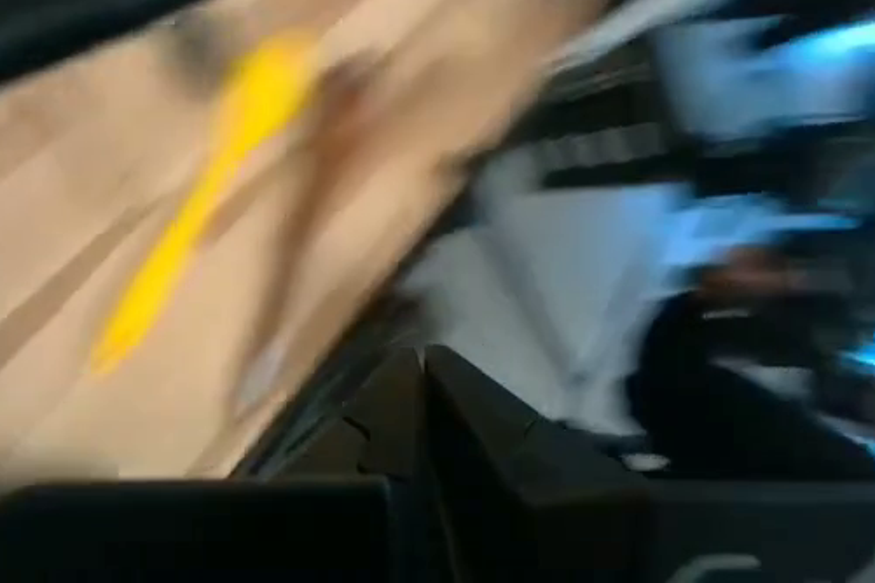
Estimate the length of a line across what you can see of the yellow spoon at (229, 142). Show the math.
Real span ≈ 18.5 cm
Edge pixels: (118, 303), (304, 36)
Span in pixels = √((304 - 118)² + (303 - 36)²) = 325 px
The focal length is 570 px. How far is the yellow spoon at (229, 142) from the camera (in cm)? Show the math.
Distance = focal length · real span / span in pixels = 570 · 18.5 / 325 = 32.4 cm
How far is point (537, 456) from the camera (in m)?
0.064
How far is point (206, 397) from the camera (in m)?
0.307
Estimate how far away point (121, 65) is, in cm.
27.0
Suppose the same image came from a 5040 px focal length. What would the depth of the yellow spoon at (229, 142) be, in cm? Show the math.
Distance = focal length · real span / span in pixels = 5040 · 18.5 / 325 = 286.9 cm
